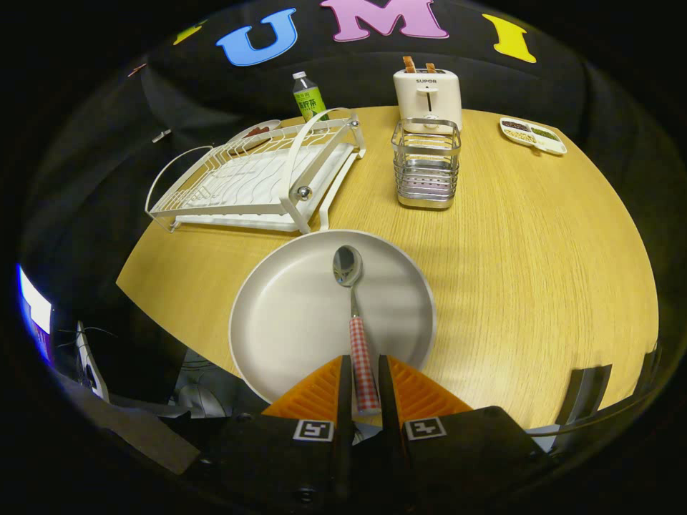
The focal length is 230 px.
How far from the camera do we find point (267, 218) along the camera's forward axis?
1.076 ft

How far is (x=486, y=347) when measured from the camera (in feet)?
0.49

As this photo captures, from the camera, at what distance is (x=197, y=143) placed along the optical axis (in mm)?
830

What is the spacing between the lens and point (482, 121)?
0.39 m

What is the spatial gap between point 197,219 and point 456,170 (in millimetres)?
423

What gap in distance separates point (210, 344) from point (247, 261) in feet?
0.44

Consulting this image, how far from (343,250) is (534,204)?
0.840 ft

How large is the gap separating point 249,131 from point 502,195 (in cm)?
81.8

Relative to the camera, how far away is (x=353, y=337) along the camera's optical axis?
160mm

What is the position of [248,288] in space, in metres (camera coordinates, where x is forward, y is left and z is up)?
(0.233, 0.101, -0.037)

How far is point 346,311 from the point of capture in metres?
0.21

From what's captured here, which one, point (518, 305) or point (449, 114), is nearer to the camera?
point (518, 305)

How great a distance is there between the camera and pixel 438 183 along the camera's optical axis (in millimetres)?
223

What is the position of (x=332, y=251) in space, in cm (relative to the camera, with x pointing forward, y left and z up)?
(24.6, 1.2, 0.7)

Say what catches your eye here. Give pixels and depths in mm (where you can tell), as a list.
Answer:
- white toaster (428, 96): 289 mm
- green bottle (308, 96): 407 mm
- round pale plate (287, 322): 218 mm
- spoon (353, 300): 199 mm
- small divided snack tray (533, 134): 298 mm
- white wire dish rack (258, 179)

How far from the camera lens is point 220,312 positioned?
259mm

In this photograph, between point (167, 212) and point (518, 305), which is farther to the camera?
point (167, 212)

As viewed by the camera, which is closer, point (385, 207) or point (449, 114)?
point (385, 207)
